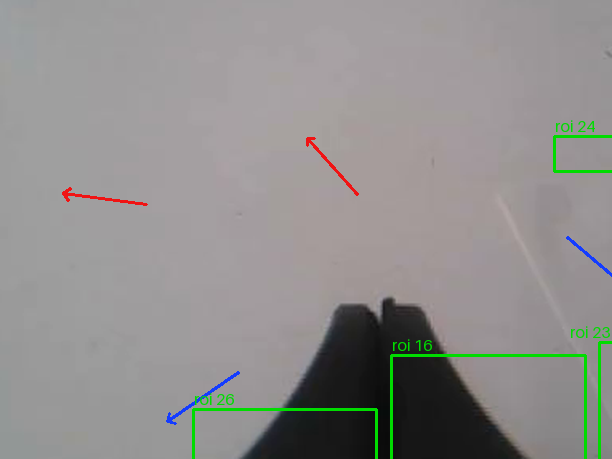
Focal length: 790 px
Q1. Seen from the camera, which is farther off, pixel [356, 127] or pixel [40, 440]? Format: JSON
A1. {"result": "pixel [356, 127]"}

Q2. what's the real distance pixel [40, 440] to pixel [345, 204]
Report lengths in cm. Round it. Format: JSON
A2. {"result_cm": 14}

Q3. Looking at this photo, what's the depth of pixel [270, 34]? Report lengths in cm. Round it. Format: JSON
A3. {"result_cm": 43}

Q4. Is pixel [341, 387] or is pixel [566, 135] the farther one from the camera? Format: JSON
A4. {"result": "pixel [566, 135]"}

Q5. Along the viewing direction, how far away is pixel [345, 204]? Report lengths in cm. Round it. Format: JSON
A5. {"result_cm": 33}

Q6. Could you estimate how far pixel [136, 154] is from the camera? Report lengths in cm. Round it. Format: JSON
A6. {"result_cm": 36}

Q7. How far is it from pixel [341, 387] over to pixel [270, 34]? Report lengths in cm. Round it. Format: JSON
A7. {"result_cm": 36}

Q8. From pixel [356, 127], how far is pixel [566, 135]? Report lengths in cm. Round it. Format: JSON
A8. {"result_cm": 10}

